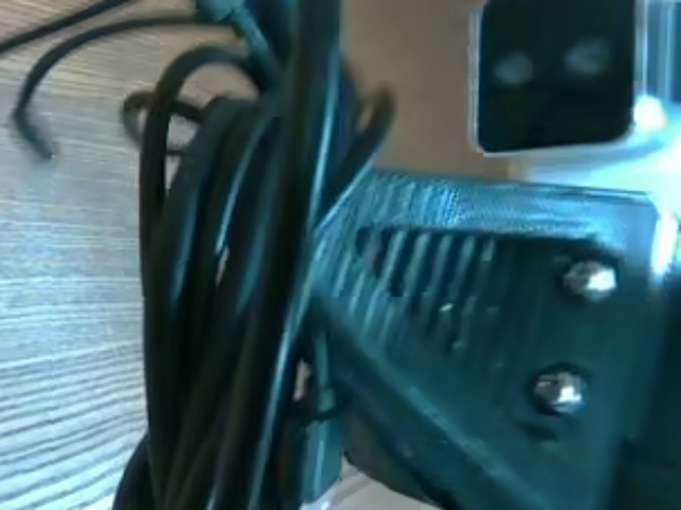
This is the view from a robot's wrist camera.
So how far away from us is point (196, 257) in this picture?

Maybe 9.4 cm.

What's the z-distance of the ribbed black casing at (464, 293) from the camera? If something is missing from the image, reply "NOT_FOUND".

Somewhere near 12.7 cm.

